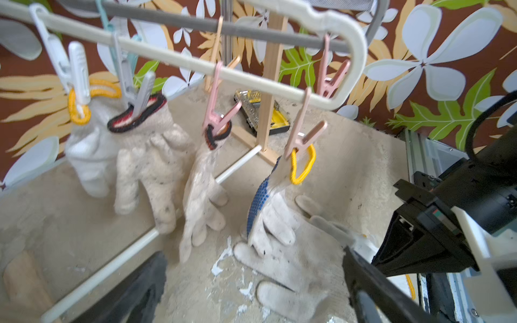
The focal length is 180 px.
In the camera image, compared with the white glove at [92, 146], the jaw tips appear lower.
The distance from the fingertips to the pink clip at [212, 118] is 14.7 cm.
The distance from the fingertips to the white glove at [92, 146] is 26.4 cm.
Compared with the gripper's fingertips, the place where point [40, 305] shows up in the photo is lower.
